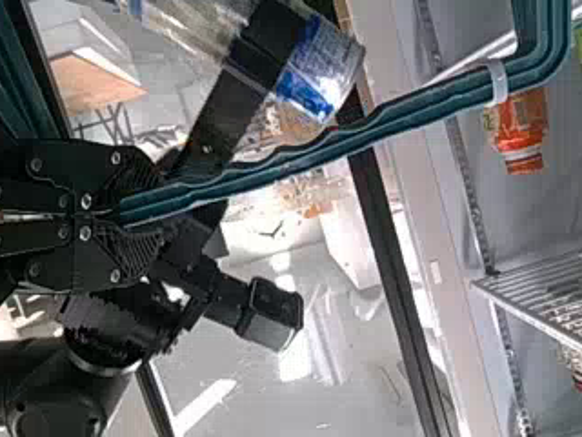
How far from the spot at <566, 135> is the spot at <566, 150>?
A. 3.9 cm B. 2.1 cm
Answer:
B.
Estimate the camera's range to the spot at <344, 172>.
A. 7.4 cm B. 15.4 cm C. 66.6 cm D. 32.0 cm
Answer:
C.
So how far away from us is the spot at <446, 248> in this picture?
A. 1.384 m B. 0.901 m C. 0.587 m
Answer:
C.
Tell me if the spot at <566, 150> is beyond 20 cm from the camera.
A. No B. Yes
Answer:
B.
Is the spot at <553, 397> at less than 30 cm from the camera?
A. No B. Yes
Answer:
A.
